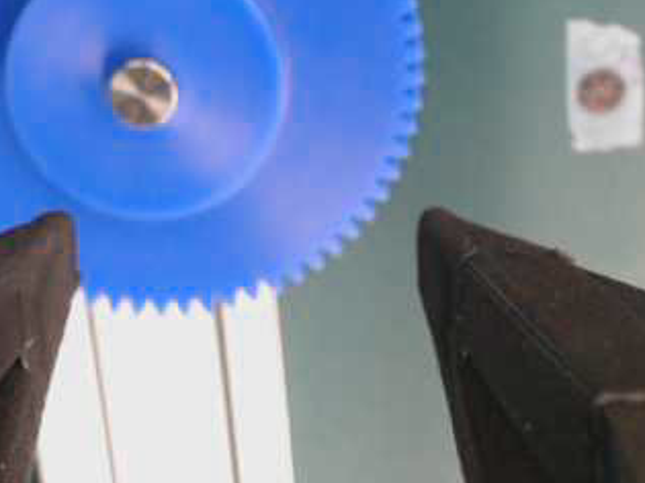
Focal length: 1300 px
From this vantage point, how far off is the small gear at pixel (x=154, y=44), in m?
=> Approximately 0.233 meters.
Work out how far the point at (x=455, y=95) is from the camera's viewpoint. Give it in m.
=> Approximately 0.319 meters.
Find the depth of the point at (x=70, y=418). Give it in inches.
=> Approximately 13.3 inches.
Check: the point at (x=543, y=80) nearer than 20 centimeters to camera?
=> No.
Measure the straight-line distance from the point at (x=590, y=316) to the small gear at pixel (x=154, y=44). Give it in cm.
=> Approximately 13.7 centimeters.
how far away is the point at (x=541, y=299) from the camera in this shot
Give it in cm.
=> Approximately 11.9 centimeters.
